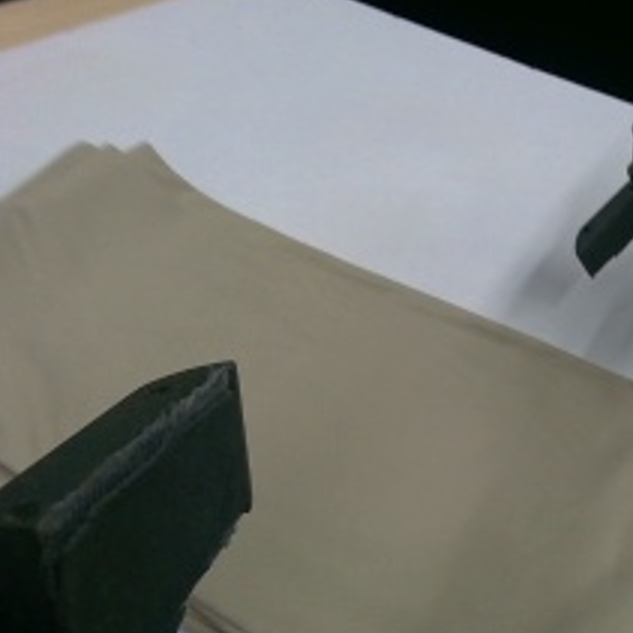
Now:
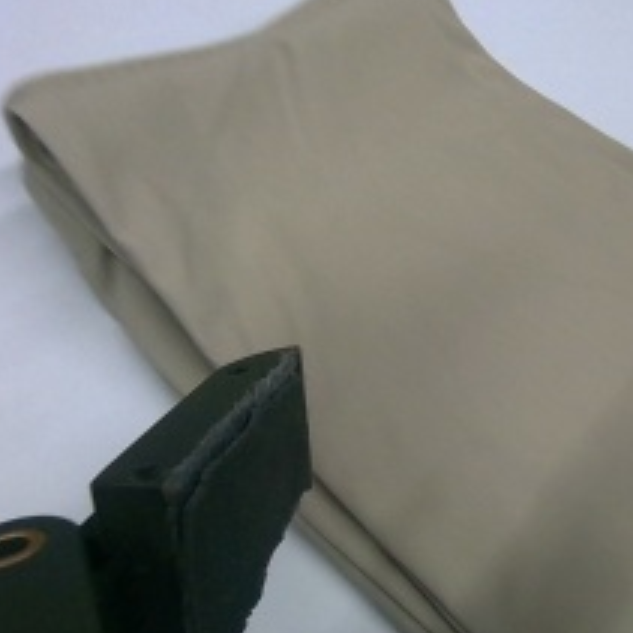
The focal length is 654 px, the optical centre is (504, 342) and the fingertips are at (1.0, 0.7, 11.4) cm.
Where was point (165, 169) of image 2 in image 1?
out of view
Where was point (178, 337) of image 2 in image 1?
out of view
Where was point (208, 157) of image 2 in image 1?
out of view
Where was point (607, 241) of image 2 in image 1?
[284, 314]
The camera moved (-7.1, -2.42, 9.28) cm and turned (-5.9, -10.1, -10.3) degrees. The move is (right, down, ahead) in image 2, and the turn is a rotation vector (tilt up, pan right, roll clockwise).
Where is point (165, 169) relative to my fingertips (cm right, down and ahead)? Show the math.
Match in image 1: out of view, so can't triangulate
Estimated depth ≈ 18.3 cm
Right of the camera = (x − centre x) × depth / focal length = (165 − 504) × 18.3 / 654 = -9.5 cm
Down from the camera = (y − centre y) × depth / focal length = (169 − 342) × 18.3 / 654 = -4.8 cm
Offset = (right, down, depth) − fingertips = (-9.5, -4.8, 18.3) − (1.0, 0.7, 11.4) = (-10.5, -5.5, 6.9) cm
If I closed now, would that point be between the fingertips? no
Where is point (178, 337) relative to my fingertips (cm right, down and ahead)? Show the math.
Match in image 1: out of view, so can't triangulate
Estimated depth ≈ 15.4 cm
Right of the camera = (x − centre x) × depth / focal length = (178 − 504) × 15.4 / 654 = -7.7 cm
Down from the camera = (y − centre y) × depth / focal length = (337 − 342) × 15.4 / 654 = -0.1 cm
Offset = (right, down, depth) − fingertips = (-7.7, -0.1, 15.4) − (1.0, 0.7, 11.4) = (-8.7, -0.8, 4.0) cm
If I closed now, would that point be between the fingertips? no
